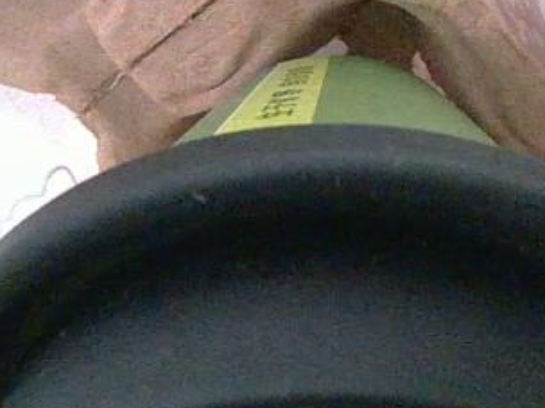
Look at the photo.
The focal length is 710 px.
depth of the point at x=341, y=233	6 cm
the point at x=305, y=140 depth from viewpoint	6 cm
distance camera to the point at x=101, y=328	6 cm
